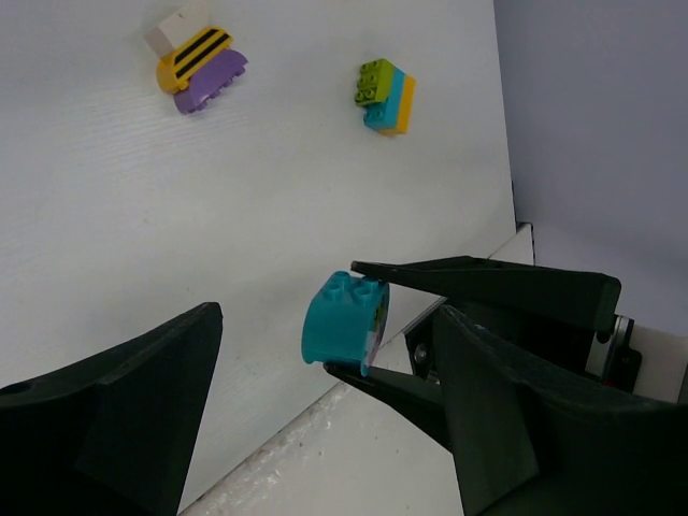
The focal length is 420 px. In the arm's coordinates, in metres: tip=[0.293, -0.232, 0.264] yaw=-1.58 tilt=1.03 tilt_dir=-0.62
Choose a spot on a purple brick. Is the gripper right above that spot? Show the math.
Purple brick: at (216, 75)
Where the gripper would land: (116, 260)
Offset right in the image ≈ 0.067 m
Offset up in the image ≈ 0.144 m
Image right, in the arm's axes = (cos(yaw), sin(yaw)) = (cos(-1.58), sin(-1.58)) = (-0.009, -1.000)
Image up, in the arm's axes = (-sin(yaw), cos(yaw)) = (1.000, -0.009)
Move = offset right * image right + offset up * image up = 0.067 * (-0.009, -1.000) + 0.144 * (1.000, -0.009) = (0.143, -0.068) m
Goal = tip + move = (0.293, -0.232) + (0.143, -0.068) = (0.436, -0.300) m
Length of the move = sqrt(0.143^2 + (-0.068)^2) = 0.158 m
Lined up (within 0.02 m)? 0.158 >= 0.02, so no
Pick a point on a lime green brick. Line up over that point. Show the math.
Lime green brick: at (373, 85)
Where the gripper would land: (116, 260)
Offset right in the image ≈ 0.250 m
Offset up in the image ≈ 0.176 m
Image right, in the arm's axes = (cos(yaw), sin(yaw)) = (cos(-1.58), sin(-1.58)) = (-0.009, -1.000)
Image up, in the arm's axes = (-sin(yaw), cos(yaw)) = (1.000, -0.009)
Move = offset right * image right + offset up * image up = 0.250 * (-0.009, -1.000) + 0.176 * (1.000, -0.009) = (0.174, -0.252) m
Goal = tip + move = (0.293, -0.232) + (0.174, -0.252) = (0.467, -0.484) m
Length of the move = sqrt(0.174^2 + (-0.252)^2) = 0.306 m
Lined up to begin with (within 0.02 m)? 0.306 >= 0.02, so no
